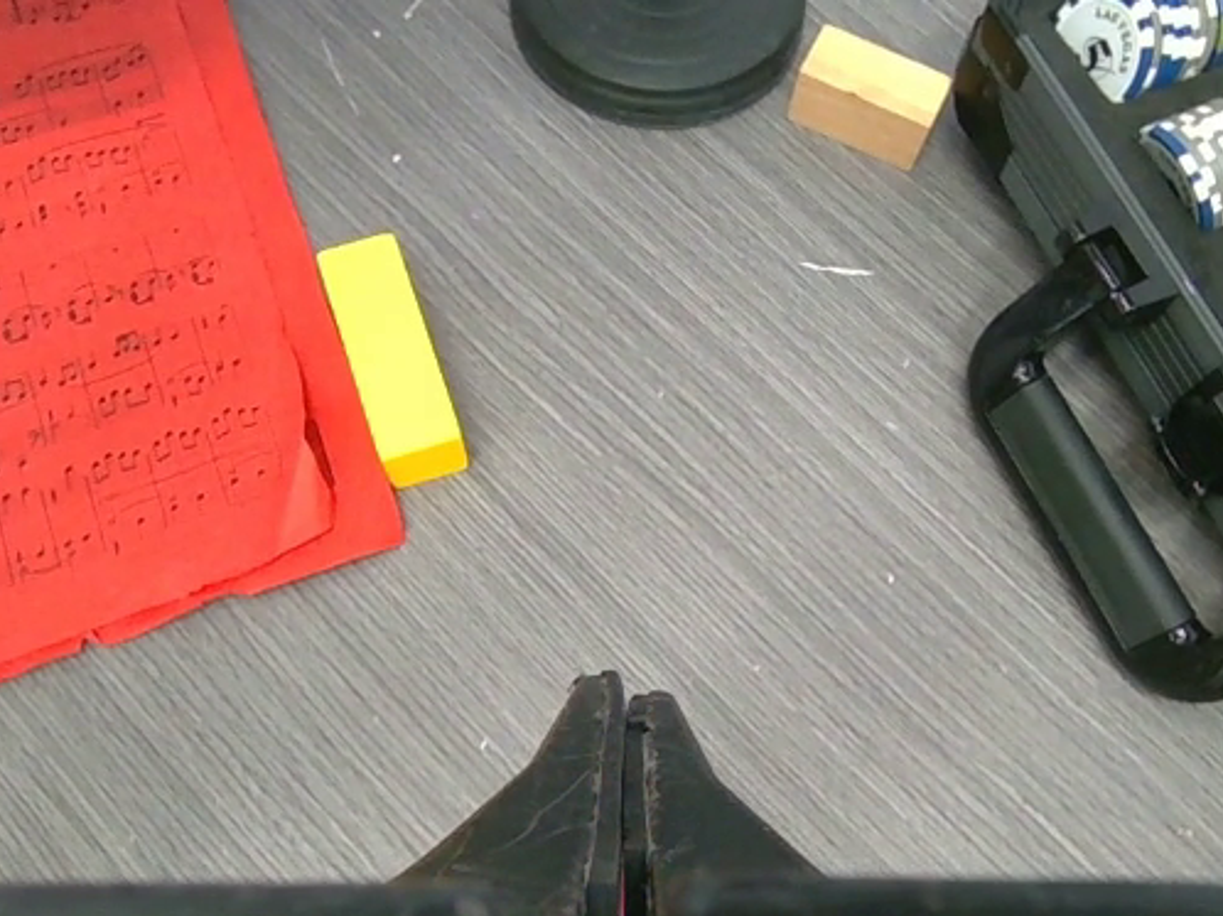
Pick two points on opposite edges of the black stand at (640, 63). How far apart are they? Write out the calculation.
Actual size ≈ 9.3 cm
Edge pixels: (531, 63), (789, 63)
Size in pixels = 789 − 531 = 258 px
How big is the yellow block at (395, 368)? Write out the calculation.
Actual size ≈ 7.8 cm
Edge pixels: (354, 243), (431, 476)
Size in pixels = √((431 − 354)² + (476 − 243)²) = 245 px
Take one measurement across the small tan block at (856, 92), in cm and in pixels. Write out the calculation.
Actual size ≈ 4.9 cm
Edge pixels: (802, 69), (931, 124)
Size in pixels = √((931 − 802)² + (124 − 69)²) = 140 px
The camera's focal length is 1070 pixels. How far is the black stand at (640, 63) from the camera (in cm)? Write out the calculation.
Depth = focal length × actual size ÷ size in pixels = 1070 × 9.3 ÷ 258 = 38.6 cm
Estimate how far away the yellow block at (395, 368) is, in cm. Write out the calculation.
Depth = focal length × actual size ÷ size in pixels = 1070 × 7.8 ÷ 245 = 34.1 cm
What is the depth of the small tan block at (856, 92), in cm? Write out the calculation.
Depth = focal length × actual size ÷ size in pixels = 1070 × 4.9 ÷ 140 = 37.5 cm
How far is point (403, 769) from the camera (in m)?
0.310
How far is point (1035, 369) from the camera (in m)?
0.334
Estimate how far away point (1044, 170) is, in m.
0.341
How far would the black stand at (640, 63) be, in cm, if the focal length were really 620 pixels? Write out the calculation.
Depth = focal length × actual size ÷ size in pixels = 620 × 9.3 ÷ 258 = 22.3 cm
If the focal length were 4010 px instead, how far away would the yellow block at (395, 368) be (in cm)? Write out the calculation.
Depth = focal length × actual size ÷ size in pixels = 4010 × 7.8 ÷ 245 = 127.7 cm
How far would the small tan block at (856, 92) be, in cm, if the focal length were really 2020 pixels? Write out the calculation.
Depth = focal length × actual size ÷ size in pixels = 2020 × 4.9 ÷ 140 = 70.7 cm
